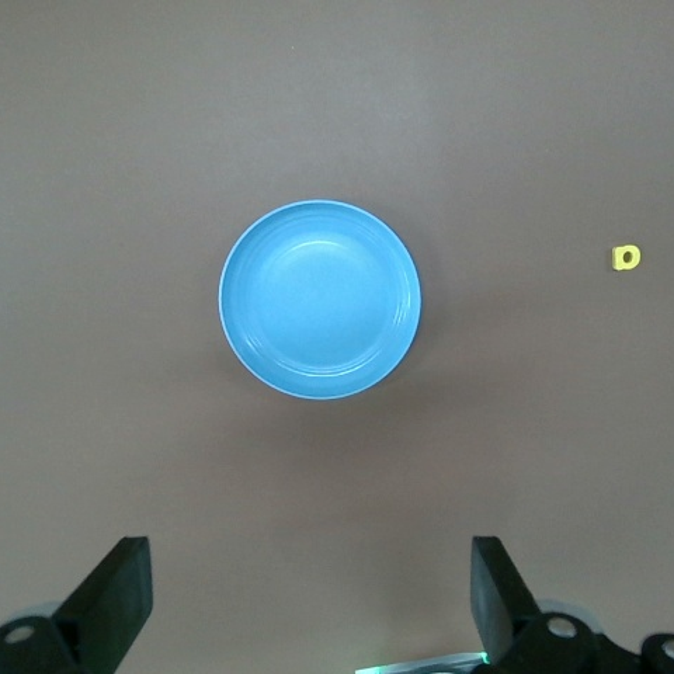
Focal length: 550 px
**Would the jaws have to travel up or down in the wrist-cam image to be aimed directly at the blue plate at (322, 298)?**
up

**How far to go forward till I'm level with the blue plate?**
roughly 390 mm

